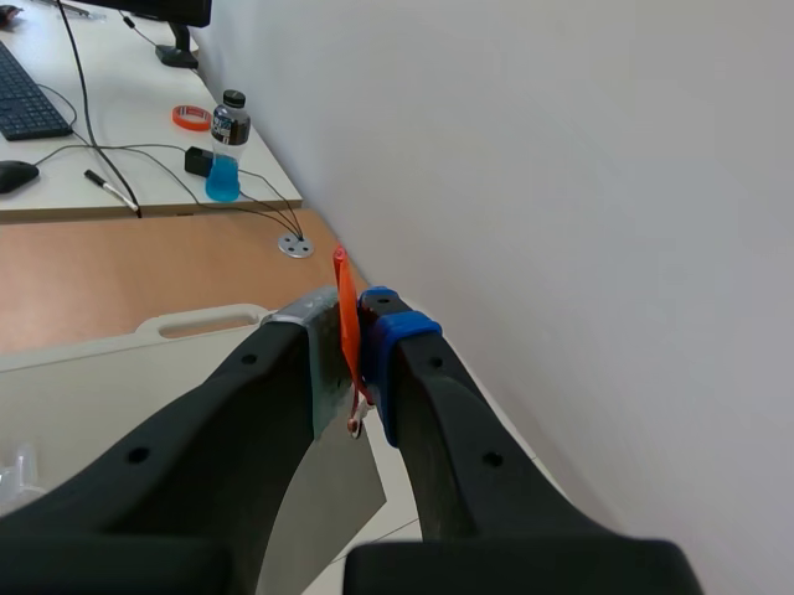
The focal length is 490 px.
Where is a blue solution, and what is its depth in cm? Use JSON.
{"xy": [225, 179], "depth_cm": 97.0}
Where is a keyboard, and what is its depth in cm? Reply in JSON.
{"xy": [29, 117], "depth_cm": 93.5}
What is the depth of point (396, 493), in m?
0.448
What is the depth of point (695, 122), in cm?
48.7
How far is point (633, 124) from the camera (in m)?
0.533
